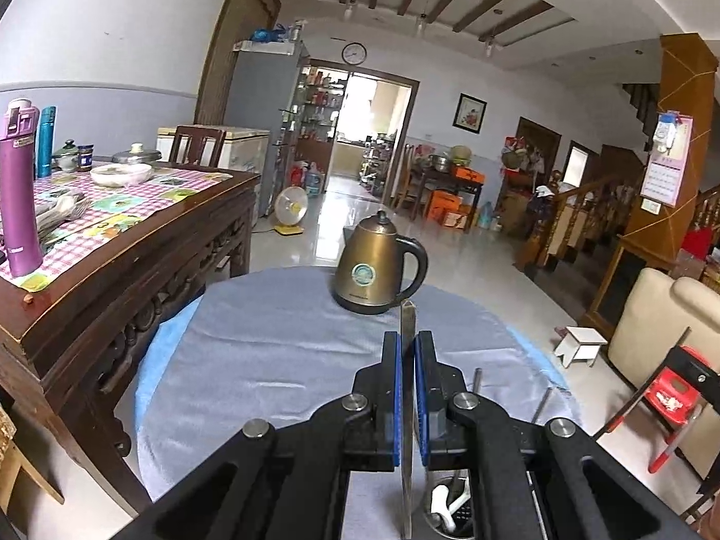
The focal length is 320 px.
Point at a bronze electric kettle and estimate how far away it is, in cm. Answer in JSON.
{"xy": [375, 269], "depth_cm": 70.5}
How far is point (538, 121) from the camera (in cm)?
478.4
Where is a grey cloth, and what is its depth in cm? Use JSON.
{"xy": [280, 343], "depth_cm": 54.9}
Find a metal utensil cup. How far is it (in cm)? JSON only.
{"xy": [449, 513], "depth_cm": 26.4}
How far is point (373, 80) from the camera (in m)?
4.330
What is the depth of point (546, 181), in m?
5.231
